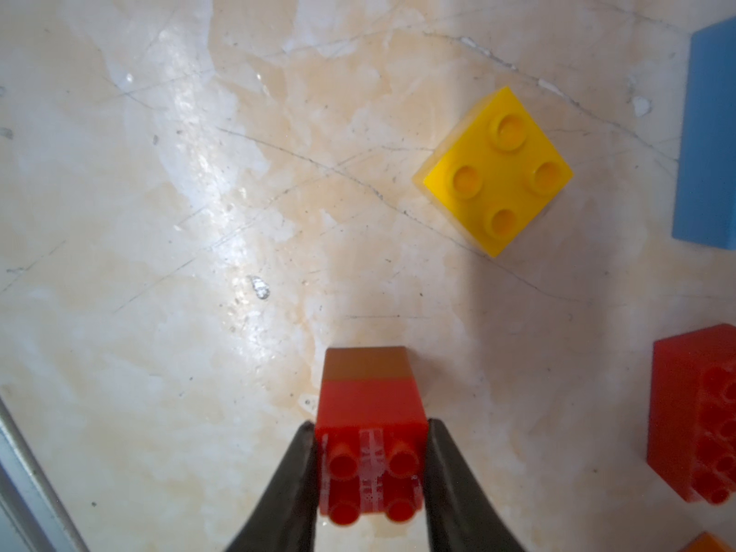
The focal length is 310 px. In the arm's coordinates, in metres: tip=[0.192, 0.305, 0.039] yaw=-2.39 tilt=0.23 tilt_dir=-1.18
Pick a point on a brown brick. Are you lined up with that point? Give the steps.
Brown brick: at (365, 361)
Going straight down, the gripper lands at: (369, 447)
Gap right in the picture ≈ 0.001 m
Gap up in the picture ≈ 0.016 m
Picture right, in the arm's axes = (cos(yaw), sin(yaw)) = (cos(-2.39), sin(-2.39)) = (-0.731, -0.683)
Picture up, in the arm's axes = (-sin(yaw), cos(yaw)) = (0.683, -0.731)
Move = gap right × picture right + gap up × picture up = 0.001 × (-0.731, -0.683) + 0.016 × (0.683, -0.731) = (0.010, -0.012) m
Goal = tip + move = (0.192, 0.305) + (0.010, -0.012) = (0.202, 0.293) m
Distance to move = √(0.010² + (-0.012)²) = 0.016 m
Lined up (within 0.02 m)? 0.016 < 0.02, so yes
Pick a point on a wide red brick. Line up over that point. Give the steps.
Wide red brick: at (715, 416)
Going straight down, the gripper lands at: (369, 447)
Gap right in the picture ≈ 0.137 m
Gap up in the picture ≈ -0.007 m (measured parallel to the ground, though from here the point appears above the landing spot)
Picture right, in the arm's axes = (cos(yaw), sin(yaw)) = (cos(-2.39), sin(-2.39)) = (-0.731, -0.683)
Picture up, in the arm's axes = (-sin(yaw), cos(yaw)) = (0.683, -0.731)
Move = gap right × picture right + gap up × picture up = 0.137 × (-0.731, -0.683) + (-0.007) × (0.683, -0.731) = (-0.105, -0.088) m
Goal = tip + move = (0.192, 0.305) + (-0.105, -0.088) = (0.087, 0.217) m
Distance to move = √((-0.105)² + (-0.088)²) = 0.137 m
Lined up already (within 0.02 m)? 0.137 ≥ 0.02, so no
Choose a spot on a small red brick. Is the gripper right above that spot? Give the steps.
Small red brick: at (370, 402)
Going straight down, the gripper lands at: (369, 447)
Gap right in the picture ≈ 0.001 m
Gap up in the picture ≈ 0.017 m
Picture right, in the arm's axes = (cos(yaw), sin(yaw)) = (cos(-2.39), sin(-2.39)) = (-0.731, -0.683)
Picture up, in the arm's axes = (-sin(yaw), cos(yaw)) = (0.683, -0.731)
Move = gap right × picture right + gap up × picture up = 0.001 × (-0.731, -0.683) + 0.017 × (0.683, -0.731) = (0.011, -0.013) m
Goal = tip + move = (0.192, 0.305) + (0.011, -0.013) = (0.203, 0.292) m
Distance to move = √(0.011² + (-0.013)²) = 0.017 m
Lined up (within 0.02 m)? 0.017 < 0.02, so yes
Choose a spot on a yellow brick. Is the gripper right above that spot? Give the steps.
Yellow brick: at (499, 171)
Going straight down, the gripper lands at: (369, 447)
Gap right in the picture ≈ 0.038 m
Gap up in the picture ≈ 0.076 m
Picture right, in the arm's axes = (cos(yaw), sin(yaw)) = (cos(-2.39), sin(-2.39)) = (-0.731, -0.683)
Picture up, in the arm's axes = (-sin(yaw), cos(yaw)) = (0.683, -0.731)
Move = gap right × picture right + gap up × picture up = 0.038 × (-0.731, -0.683) + 0.076 × (0.683, -0.731) = (0.024, -0.082) m
Goal = tip + move = (0.192, 0.305) + (0.024, -0.082) = (0.216, 0.223) m
Distance to move = √(0.024² + (-0.082)²) = 0.085 m
Lined up (within 0.02 m)? 0.085 ≥ 0.02, so no
